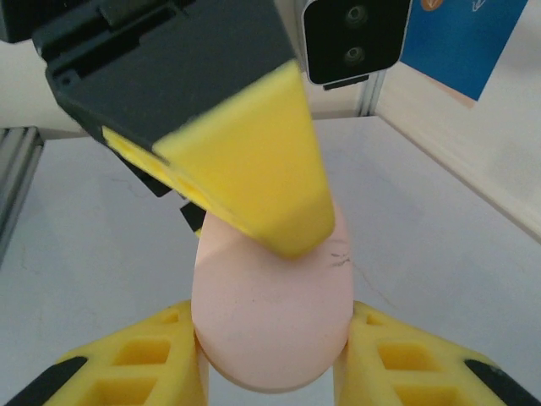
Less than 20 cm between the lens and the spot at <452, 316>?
No
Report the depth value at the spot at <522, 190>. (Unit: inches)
Roughly 20.2 in
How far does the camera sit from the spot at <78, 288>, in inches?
Roughly 14.4 in
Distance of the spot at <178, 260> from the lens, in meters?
Roughly 0.406 m
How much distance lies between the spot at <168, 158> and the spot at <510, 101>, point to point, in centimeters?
Roughly 62.1 cm
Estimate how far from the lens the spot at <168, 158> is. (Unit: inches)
Roughly 2.5 in
